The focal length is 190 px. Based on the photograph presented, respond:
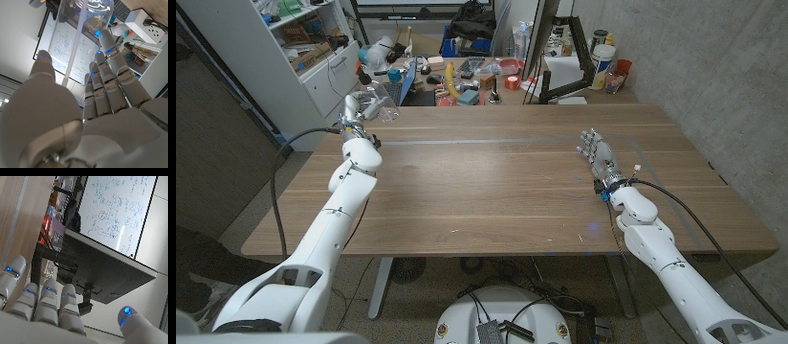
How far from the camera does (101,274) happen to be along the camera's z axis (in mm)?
799

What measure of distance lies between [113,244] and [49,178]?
1725mm

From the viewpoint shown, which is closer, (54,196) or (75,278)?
(54,196)

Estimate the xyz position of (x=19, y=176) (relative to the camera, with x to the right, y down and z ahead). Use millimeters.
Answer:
(-89, -105, 268)

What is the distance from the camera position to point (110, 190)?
7.167 ft

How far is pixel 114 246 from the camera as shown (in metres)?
2.157

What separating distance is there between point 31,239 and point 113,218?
71.28 inches

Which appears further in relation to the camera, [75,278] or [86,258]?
[75,278]

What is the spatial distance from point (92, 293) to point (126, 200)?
153.3 cm

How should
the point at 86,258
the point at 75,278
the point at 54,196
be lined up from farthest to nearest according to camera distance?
the point at 75,278, the point at 54,196, the point at 86,258

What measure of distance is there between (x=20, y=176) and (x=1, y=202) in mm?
62

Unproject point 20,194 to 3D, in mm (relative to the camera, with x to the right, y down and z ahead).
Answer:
(-96, -91, 294)

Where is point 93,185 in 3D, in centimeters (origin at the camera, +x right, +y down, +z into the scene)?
(9.8, -75.3, 215.8)

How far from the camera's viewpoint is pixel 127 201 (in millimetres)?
2207

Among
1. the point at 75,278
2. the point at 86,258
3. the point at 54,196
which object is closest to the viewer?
the point at 86,258

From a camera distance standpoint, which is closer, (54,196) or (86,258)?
(86,258)

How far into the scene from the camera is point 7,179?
231mm

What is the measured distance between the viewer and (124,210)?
7.207ft

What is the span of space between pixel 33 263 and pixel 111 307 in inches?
74.68

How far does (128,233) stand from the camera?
2.193m

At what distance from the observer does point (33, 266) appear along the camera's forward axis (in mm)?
631

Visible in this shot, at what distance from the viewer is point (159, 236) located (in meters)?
2.498

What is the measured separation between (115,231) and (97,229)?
218 mm
